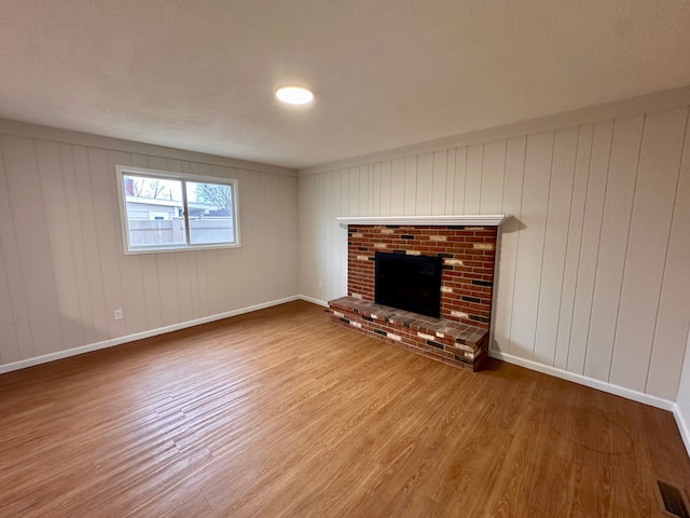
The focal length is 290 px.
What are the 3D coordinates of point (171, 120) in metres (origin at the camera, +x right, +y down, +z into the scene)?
(-1.57, -1.26, 2.63)

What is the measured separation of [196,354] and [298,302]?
2.19 meters

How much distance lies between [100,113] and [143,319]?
235 cm

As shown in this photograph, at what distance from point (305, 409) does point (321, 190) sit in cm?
340

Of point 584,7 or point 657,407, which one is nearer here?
point 584,7

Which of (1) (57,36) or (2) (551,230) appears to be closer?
(1) (57,36)

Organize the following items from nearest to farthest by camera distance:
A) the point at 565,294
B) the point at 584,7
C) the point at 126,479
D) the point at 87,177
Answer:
the point at 584,7 → the point at 126,479 → the point at 565,294 → the point at 87,177

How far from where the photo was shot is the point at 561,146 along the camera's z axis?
2564 mm

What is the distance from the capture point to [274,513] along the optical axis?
1.46 metres

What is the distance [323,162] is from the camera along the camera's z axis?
4488 mm

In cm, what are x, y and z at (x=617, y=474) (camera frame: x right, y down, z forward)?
(159, 126, 170)

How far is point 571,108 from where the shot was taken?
2.37 meters

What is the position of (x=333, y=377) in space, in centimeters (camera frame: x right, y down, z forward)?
(-11, 111, 273)

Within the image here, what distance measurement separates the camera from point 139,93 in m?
2.09

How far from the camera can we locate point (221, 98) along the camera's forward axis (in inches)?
85.6

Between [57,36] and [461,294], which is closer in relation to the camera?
[57,36]

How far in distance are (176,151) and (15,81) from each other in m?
1.81

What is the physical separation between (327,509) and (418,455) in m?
0.66

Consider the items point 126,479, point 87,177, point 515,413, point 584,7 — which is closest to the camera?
point 584,7

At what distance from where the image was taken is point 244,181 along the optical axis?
175 inches

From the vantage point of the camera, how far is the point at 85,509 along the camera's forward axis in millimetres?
1483

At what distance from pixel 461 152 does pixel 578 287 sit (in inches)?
67.8

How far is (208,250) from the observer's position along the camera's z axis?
4176 mm
